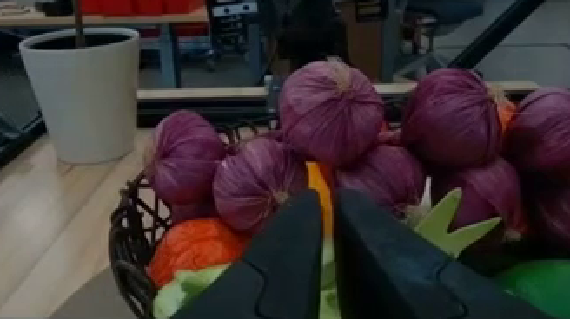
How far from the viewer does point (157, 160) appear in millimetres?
298

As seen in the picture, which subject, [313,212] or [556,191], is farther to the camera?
[556,191]

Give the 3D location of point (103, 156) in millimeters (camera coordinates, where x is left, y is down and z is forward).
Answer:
(211, -4, 653)

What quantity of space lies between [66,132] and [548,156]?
1.711 feet

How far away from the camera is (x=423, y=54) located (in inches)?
156.90

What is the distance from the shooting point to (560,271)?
0.260 metres

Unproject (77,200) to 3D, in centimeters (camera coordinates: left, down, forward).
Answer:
(20.8, 4.0, 56.6)

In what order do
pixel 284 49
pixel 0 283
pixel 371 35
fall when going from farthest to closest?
pixel 371 35, pixel 284 49, pixel 0 283

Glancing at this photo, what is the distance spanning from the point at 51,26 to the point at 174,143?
83.28 inches

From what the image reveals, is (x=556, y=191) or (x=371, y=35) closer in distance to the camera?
(x=556, y=191)

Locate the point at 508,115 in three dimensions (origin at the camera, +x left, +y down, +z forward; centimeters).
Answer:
(-11.0, -2.2, 27.6)

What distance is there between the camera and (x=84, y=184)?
0.601m

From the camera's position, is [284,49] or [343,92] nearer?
[343,92]

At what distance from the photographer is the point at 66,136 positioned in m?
0.634

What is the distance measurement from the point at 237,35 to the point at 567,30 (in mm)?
5109

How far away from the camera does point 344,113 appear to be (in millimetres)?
256

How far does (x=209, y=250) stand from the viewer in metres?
0.259

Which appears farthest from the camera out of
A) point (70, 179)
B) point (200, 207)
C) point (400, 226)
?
point (70, 179)

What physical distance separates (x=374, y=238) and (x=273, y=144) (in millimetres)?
193

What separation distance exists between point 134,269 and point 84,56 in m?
0.391

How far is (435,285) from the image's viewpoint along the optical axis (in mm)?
69

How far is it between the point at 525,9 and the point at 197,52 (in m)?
3.467

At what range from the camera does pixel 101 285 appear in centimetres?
43.3
